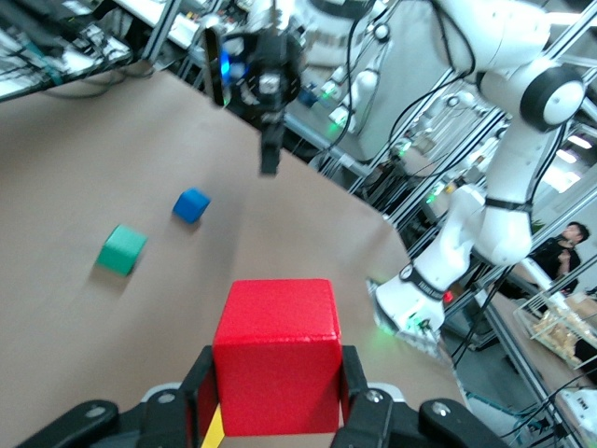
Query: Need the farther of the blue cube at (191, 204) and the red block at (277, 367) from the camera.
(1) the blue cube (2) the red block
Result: (1) the blue cube
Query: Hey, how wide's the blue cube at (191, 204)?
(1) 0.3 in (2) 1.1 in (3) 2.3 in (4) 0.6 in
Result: (3) 2.3 in
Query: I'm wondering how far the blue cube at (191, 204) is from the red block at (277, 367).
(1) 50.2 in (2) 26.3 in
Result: (2) 26.3 in
